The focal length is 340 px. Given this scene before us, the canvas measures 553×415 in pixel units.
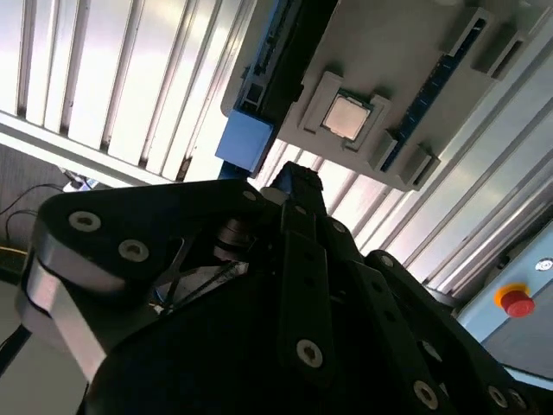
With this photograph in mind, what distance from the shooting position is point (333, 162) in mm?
344

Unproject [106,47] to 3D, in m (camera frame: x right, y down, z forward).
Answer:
(-0.146, -0.137, 0.294)

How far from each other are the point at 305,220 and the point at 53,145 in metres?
0.336

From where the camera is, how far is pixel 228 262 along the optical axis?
0.377 ft

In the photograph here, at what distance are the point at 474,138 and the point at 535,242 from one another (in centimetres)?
12.9

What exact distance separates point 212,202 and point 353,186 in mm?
277

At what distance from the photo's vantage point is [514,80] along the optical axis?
11.73 inches

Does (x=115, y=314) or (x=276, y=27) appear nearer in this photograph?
(x=115, y=314)

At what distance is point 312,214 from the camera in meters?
0.122

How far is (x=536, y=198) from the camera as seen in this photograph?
14.15 inches

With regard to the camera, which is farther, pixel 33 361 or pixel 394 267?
pixel 33 361

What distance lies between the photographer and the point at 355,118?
30.0 cm

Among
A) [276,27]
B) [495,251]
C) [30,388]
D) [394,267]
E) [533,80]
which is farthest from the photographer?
[30,388]

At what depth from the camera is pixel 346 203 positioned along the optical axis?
369 millimetres

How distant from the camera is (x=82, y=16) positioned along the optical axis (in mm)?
283

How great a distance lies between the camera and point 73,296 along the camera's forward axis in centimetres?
6.8

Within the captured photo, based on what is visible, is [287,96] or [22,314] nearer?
[22,314]

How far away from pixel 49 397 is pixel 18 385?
109 millimetres

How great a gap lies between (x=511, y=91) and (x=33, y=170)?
1.510 meters

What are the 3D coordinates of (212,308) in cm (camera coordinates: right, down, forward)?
(-1.3, 2.2, 7.3)

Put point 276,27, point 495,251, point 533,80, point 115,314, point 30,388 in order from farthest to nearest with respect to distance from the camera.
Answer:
1. point 30,388
2. point 495,251
3. point 533,80
4. point 276,27
5. point 115,314

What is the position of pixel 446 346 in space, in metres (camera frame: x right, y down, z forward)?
(0.047, 0.039, 0.094)

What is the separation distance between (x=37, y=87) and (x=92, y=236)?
1.062 ft
